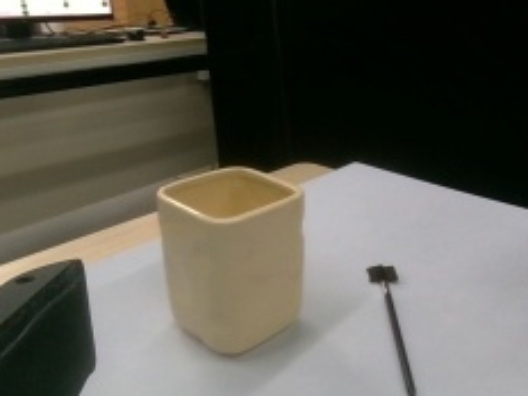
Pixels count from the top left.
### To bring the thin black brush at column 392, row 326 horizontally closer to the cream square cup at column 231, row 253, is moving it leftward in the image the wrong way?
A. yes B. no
B.

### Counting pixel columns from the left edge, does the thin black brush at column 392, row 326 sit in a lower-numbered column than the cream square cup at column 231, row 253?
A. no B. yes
A.

